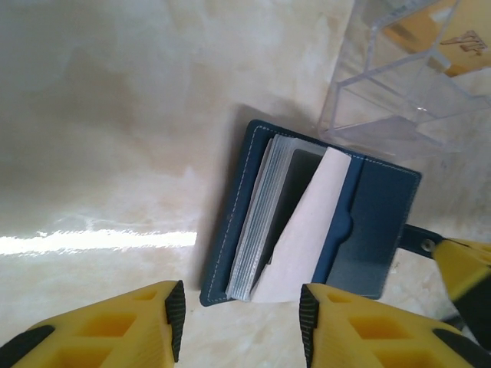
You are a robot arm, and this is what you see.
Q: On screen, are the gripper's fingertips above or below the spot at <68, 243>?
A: Below.
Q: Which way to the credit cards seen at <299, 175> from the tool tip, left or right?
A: Right.
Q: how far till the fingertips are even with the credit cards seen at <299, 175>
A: 7.7 cm.
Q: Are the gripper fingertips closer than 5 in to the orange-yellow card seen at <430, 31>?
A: No.
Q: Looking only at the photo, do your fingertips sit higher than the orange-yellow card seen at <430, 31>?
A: No.
